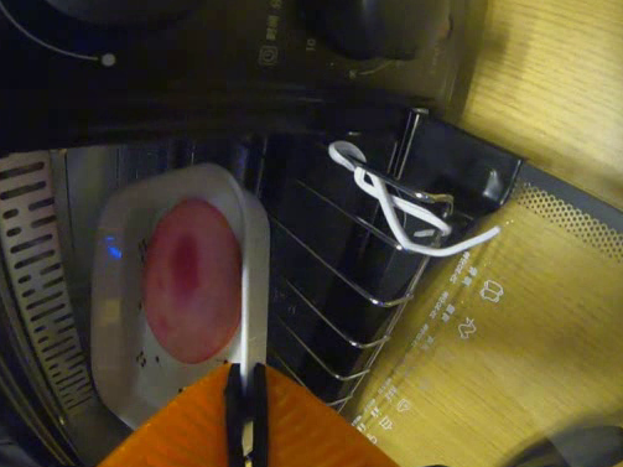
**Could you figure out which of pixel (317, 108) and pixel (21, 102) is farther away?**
pixel (317, 108)

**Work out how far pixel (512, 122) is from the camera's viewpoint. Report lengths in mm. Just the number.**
144

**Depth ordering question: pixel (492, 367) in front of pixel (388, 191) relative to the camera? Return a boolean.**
False

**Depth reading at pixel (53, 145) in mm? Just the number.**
60

